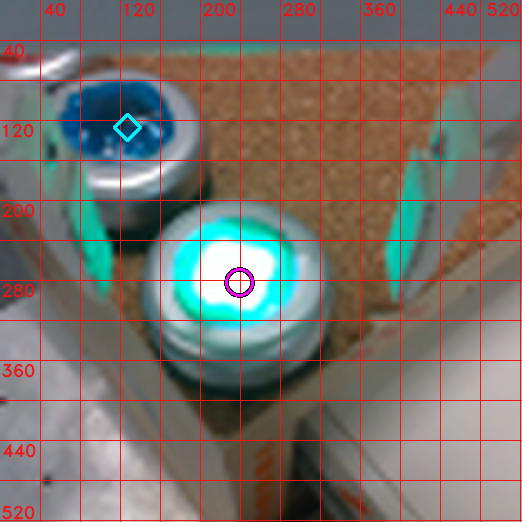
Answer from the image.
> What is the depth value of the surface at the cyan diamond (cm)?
25.1 centimetres
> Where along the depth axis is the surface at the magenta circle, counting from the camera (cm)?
21.9 centimetres
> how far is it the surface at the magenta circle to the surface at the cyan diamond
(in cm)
8.0 centimetres
